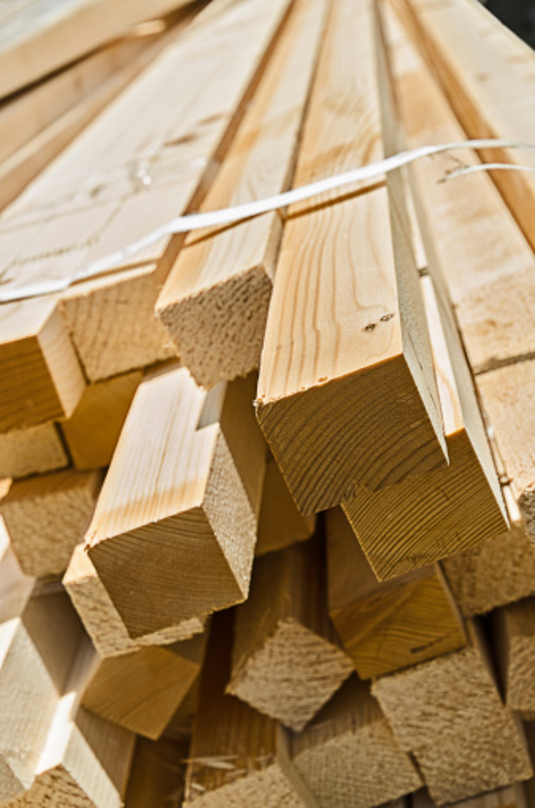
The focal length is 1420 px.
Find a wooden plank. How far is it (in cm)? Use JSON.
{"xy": [438, 492], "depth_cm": 45.5}
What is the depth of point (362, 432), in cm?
43.1
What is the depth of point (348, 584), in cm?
61.8
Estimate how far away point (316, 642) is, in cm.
61.4
